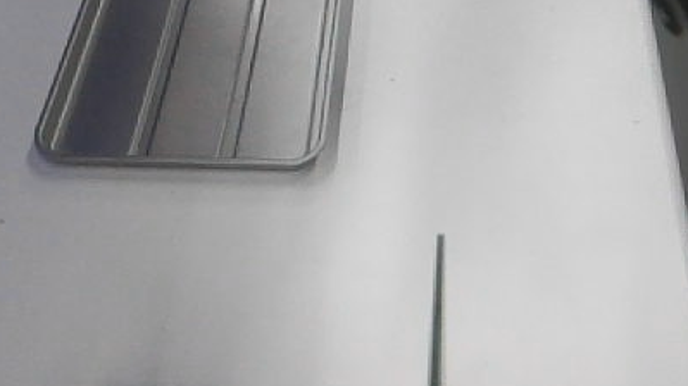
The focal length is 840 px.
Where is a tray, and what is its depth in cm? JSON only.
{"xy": [200, 61], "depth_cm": 46.9}
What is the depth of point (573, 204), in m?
0.422
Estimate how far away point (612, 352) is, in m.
0.378
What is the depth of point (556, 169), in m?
0.434
